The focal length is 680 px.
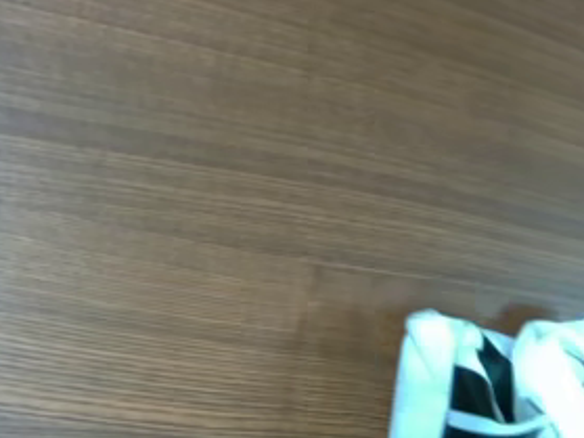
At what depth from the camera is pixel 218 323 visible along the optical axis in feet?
1.209

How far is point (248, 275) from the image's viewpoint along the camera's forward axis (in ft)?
1.236

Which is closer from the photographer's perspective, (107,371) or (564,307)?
(107,371)

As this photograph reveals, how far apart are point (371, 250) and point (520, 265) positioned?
10.3 centimetres

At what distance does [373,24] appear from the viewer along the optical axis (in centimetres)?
42.2

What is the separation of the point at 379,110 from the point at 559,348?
0.175 metres

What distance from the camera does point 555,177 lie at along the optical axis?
44.0 cm

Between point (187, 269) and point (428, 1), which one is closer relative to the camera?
point (187, 269)

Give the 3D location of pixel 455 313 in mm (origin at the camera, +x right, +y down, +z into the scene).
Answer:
(100, 58, 405)

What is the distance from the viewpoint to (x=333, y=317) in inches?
15.16

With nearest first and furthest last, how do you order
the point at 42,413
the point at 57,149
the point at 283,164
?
the point at 42,413 → the point at 57,149 → the point at 283,164

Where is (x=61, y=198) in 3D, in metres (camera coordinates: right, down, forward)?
(-0.114, -0.010, 0.360)

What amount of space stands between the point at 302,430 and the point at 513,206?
194 mm

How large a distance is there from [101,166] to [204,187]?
0.173 ft

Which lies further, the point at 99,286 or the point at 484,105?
the point at 484,105

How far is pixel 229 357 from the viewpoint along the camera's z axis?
0.367 metres

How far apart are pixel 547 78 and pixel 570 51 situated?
0.031 meters

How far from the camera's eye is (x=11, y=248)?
0.349 m

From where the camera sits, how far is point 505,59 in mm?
444

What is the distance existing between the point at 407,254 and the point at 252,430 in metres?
0.135

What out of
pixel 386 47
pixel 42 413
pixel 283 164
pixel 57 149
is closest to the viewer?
pixel 42 413

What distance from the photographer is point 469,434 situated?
0.335m

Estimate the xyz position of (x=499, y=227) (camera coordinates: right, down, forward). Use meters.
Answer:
(0.133, 0.005, 0.422)
